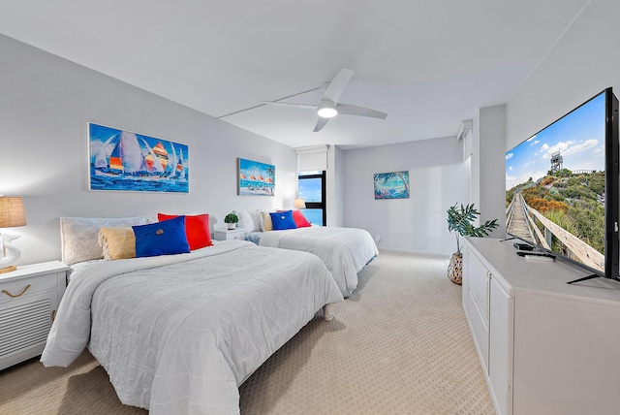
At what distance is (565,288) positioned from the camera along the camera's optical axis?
3.62ft

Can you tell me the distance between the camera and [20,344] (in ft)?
5.59

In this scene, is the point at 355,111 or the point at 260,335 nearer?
the point at 260,335

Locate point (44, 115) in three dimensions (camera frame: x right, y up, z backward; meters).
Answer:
(-2.35, 0.81, -2.10)

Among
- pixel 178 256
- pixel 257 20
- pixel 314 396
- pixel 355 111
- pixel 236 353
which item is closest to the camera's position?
pixel 236 353

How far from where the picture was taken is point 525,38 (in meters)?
1.92

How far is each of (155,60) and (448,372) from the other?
354 centimetres

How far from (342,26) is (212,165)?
106 inches

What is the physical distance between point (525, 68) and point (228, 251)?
11.4 feet

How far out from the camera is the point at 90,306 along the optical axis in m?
1.55

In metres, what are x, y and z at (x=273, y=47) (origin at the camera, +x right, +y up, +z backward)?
(-0.31, 1.36, -2.04)

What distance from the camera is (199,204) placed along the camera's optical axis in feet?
11.4

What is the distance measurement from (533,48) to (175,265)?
3541 millimetres

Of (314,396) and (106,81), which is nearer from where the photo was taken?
(314,396)

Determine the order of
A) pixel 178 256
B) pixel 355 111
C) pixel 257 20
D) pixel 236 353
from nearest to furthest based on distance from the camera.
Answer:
pixel 236 353 < pixel 257 20 < pixel 178 256 < pixel 355 111

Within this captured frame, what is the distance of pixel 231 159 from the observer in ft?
13.2

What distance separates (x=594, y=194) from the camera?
1232mm

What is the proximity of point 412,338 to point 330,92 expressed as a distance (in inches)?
93.1

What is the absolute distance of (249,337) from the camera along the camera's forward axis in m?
1.32

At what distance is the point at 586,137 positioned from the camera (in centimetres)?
130

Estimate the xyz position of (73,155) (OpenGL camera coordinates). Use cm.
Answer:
(-227, 50, -228)

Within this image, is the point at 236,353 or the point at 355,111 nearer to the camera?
the point at 236,353

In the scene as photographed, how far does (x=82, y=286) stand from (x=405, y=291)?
3226mm
